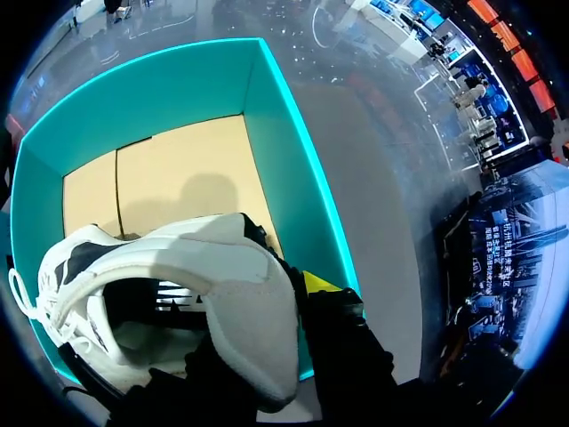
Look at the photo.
Along the camera's viewing axis, the spot at (405,228) is 13.1 inches out.
The spot at (384,193) appears at a camera distance of 12.9 inches.
The distance from the camera to the spot at (395,320) is 11.2 inches.
The spot at (395,320) and the spot at (222,132) sit about 18.2 inches from each other.
The spot at (202,145) lies at roughly 9.2 inches from the camera.
The distance of the spot at (202,145) from the spot at (357,57) is about 78.4 inches.
